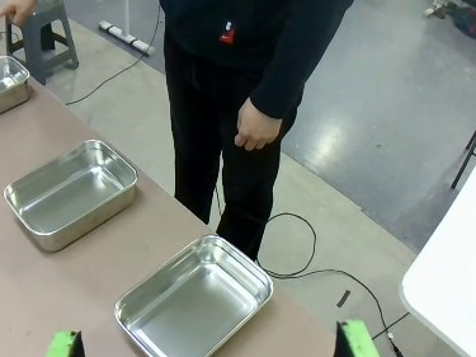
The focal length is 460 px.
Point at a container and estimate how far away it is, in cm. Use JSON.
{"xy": [198, 300], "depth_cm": 61.5}
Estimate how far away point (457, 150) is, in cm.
220.6
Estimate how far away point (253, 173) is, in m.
1.177
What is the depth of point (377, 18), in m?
3.181
